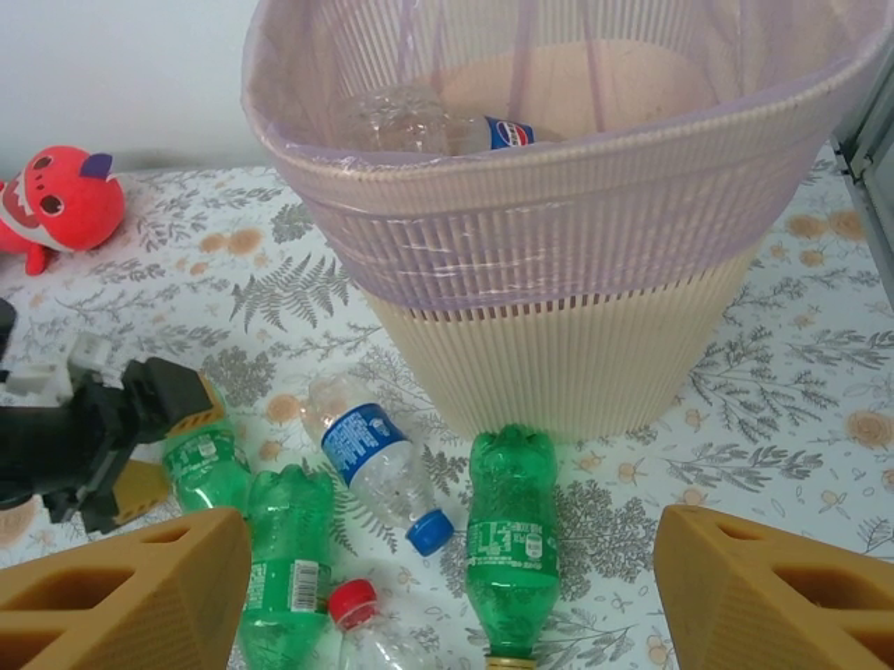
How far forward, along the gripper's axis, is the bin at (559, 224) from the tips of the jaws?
That'd be 0.132m.
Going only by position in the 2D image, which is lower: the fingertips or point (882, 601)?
Point (882, 601) is lower in the 2D image.
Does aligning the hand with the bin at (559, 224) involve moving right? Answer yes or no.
yes
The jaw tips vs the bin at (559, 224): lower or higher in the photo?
In the photo, the jaw tips appear lower than the bin at (559, 224).
